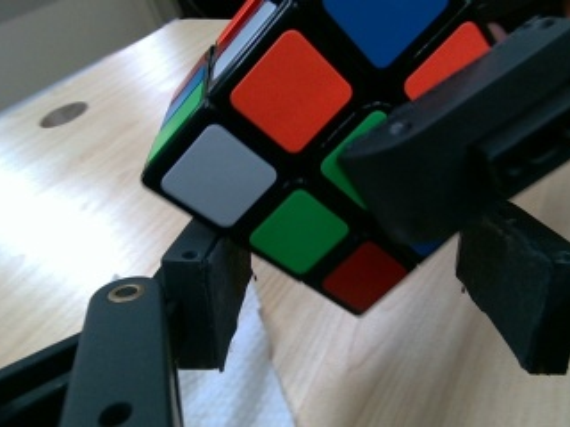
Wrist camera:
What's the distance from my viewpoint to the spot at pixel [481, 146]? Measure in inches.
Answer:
Close to 2.1 inches.
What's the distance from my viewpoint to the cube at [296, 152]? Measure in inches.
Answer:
Close to 3.4 inches.
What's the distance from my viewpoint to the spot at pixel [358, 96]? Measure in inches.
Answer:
Close to 2.7 inches.
